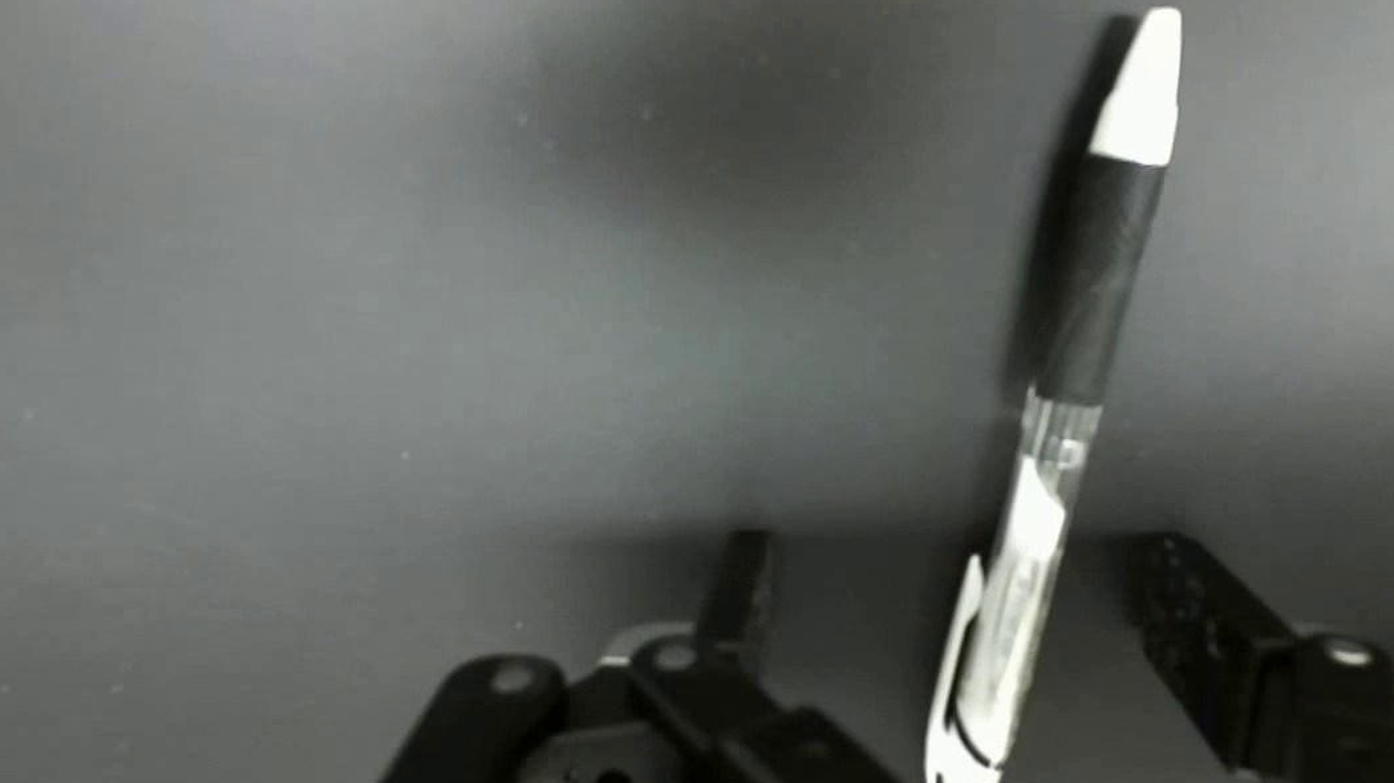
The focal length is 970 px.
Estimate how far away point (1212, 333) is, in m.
0.148
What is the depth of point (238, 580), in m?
0.160
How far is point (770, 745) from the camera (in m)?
0.096
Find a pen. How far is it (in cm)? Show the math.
Position in the image: (997, 625)
Edges: (1028, 393), (1100, 412)
Apparent size = √((1100 − 1028)² + (412 − 393)²) = 74 px
True size ≈ 1.1 cm
Distance = focal length × true size / apparent size = 970 × 1.1 / 74 = 14.4 cm
